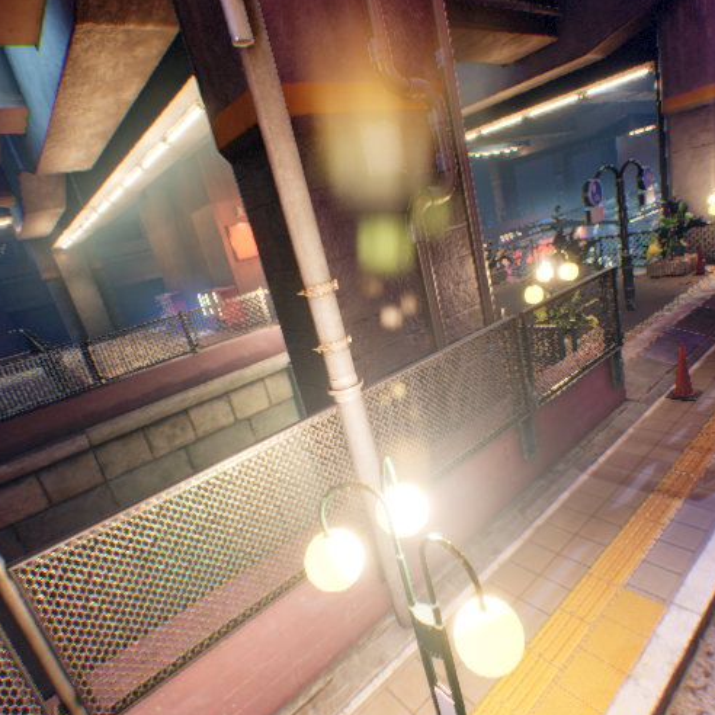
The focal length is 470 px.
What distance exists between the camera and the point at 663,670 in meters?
3.21

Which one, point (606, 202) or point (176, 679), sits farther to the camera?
point (606, 202)

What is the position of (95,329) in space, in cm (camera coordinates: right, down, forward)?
(-1663, -179, 3141)

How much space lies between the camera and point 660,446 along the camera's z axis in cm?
572

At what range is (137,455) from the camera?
13.0 meters

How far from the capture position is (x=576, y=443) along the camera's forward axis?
622cm

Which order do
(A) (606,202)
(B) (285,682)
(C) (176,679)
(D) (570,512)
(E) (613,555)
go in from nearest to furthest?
(C) (176,679)
(B) (285,682)
(E) (613,555)
(D) (570,512)
(A) (606,202)

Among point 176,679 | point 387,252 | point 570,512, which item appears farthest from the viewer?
point 387,252

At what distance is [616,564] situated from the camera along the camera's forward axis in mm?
4198

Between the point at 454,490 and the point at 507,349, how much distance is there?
1.68 meters

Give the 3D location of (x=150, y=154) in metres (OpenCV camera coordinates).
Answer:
(-5.04, -4.99, 11.98)

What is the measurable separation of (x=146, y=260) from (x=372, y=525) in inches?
1782

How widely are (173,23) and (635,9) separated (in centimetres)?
1281

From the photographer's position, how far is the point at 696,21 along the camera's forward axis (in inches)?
472

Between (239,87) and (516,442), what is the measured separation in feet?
16.4

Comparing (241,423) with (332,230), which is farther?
(241,423)

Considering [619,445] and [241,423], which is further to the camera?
[241,423]

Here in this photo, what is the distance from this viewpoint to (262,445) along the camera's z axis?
3.35 m

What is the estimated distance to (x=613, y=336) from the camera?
6.33 metres

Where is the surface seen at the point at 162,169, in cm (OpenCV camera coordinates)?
(-559, -546, 1408)

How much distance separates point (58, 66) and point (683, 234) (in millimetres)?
16439

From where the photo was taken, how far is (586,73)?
607 inches

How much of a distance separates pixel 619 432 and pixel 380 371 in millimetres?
3522
